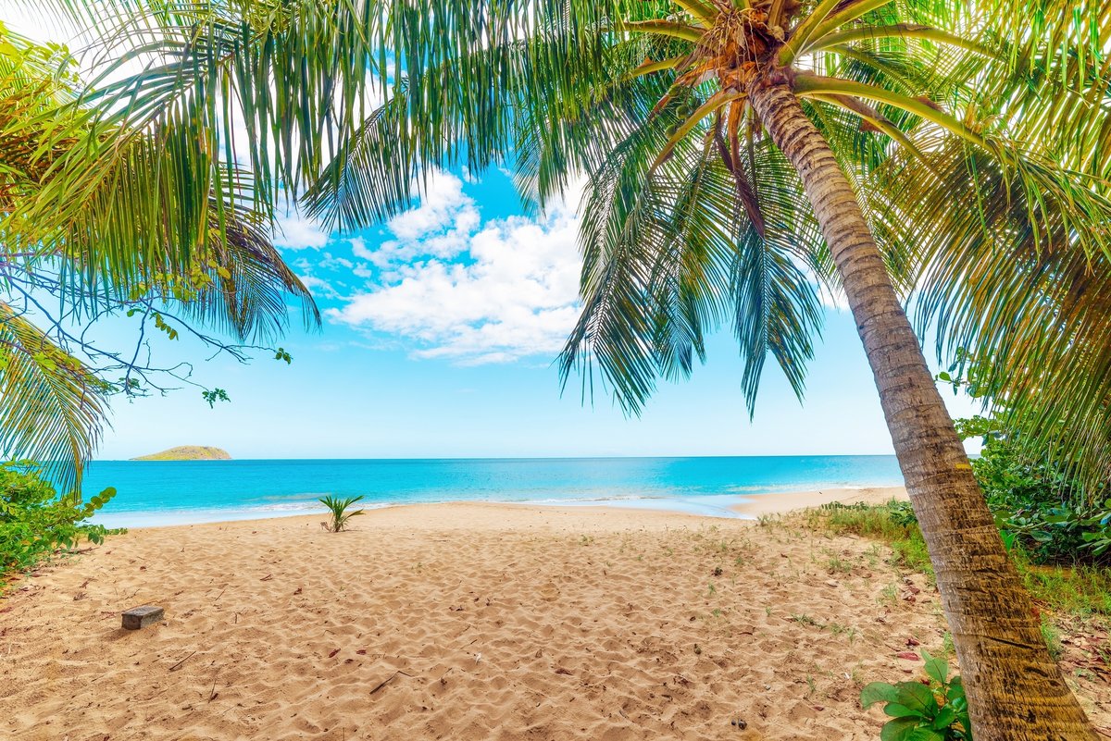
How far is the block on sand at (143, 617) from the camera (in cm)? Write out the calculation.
Edge pixels: (121, 622), (164, 611)
Real size ≈ 34.1 cm
Size in pixels = √((164 - 121)² + (622 - 611)²) = 44 px
Focal length ≈ 440 px
Distance from the camera = focal length × real size / size in pixels = 440 × 34.1 / 44 = 341.0 cm
